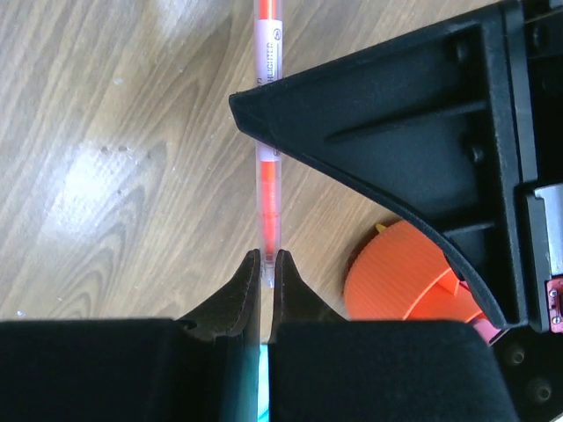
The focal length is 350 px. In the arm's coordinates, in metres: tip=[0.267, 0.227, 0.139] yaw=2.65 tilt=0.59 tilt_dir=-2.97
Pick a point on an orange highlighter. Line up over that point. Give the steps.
Orange highlighter: pixel (268, 30)
Going straight down, the gripper lands at: (191, 163)
Gap right in the picture ~ 0.007 m
Gap up in the picture ~ 0.087 m
Picture right, in the arm's axes = (cos(yaw), sin(yaw)) = (cos(2.65), sin(2.65)) = (-0.882, 0.472)
Picture up, in the arm's axes = (-sin(yaw), cos(yaw)) = (-0.472, -0.882)
Move = gap right * picture right + gap up * picture up = 0.007 * (-0.882, 0.472) + 0.087 * (-0.472, -0.882) = (-0.047, -0.073) m
Goal = tip + move = (0.267, 0.227) + (-0.047, -0.073) = (0.220, 0.154) m
Length of the move = sqrt((-0.047)**2 + (-0.073)**2) = 0.087 m
Lined up before the move (within 0.02 m)? 0.087 >= 0.02, so no
